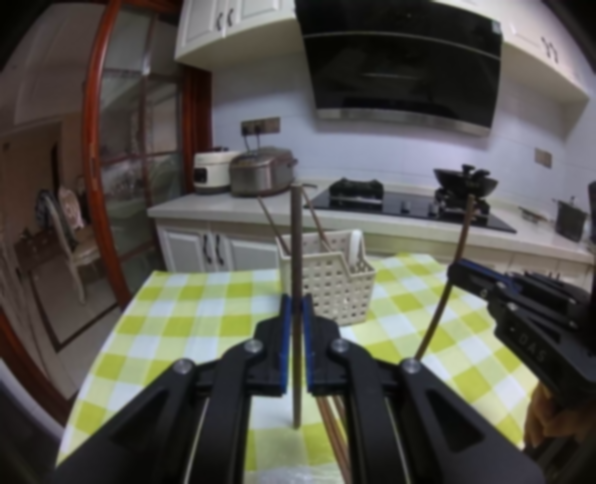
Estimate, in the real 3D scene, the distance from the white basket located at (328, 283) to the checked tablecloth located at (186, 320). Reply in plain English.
Measured point to point, the white basket located at (328, 283) and the checked tablecloth located at (186, 320) are 279 mm apart.
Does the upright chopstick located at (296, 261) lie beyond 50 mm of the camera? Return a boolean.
true
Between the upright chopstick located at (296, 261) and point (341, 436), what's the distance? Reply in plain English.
Point (341, 436) lies at a distance from the upright chopstick located at (296, 261) of about 234 mm.
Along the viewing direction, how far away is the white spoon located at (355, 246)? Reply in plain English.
In camera coordinates, the white spoon located at (355, 246) has a depth of 388 mm.
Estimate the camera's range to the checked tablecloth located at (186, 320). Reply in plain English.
The camera sees the checked tablecloth located at (186, 320) at a depth of 391 mm.
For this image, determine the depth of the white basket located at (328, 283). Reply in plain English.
The distance from the camera to the white basket located at (328, 283) comes out to 339 mm.
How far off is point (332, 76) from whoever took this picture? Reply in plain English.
The range from the camera to point (332, 76) is 833 mm.
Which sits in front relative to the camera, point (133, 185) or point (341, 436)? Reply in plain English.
Of point (133, 185) and point (341, 436), nearest the camera position is point (341, 436).
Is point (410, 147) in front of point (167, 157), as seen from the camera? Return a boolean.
true
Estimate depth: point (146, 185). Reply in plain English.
Along the camera's viewing axis, point (146, 185) is 1080 mm out.
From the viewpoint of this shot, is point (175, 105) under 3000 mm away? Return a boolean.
true
